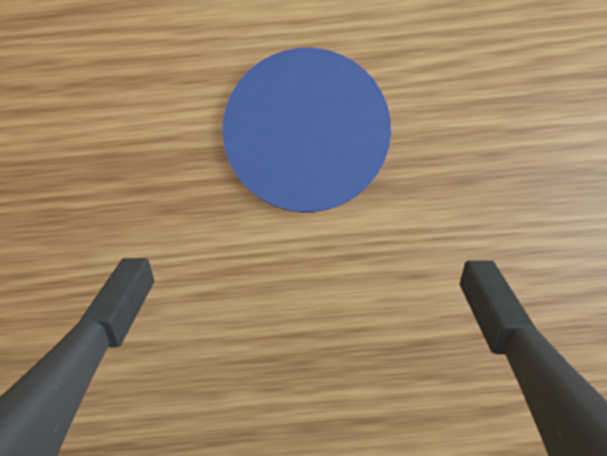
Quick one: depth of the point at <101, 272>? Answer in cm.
Estimated at 22.2 cm.
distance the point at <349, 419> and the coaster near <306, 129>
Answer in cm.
Around 16.4 cm, point to point.
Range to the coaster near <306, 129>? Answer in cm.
22.6 cm, roughly.
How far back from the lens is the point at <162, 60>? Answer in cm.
Approximately 23.4 cm.
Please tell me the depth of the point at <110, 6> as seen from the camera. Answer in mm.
Roughly 237 mm from the viewpoint.
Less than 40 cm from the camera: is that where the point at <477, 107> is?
yes
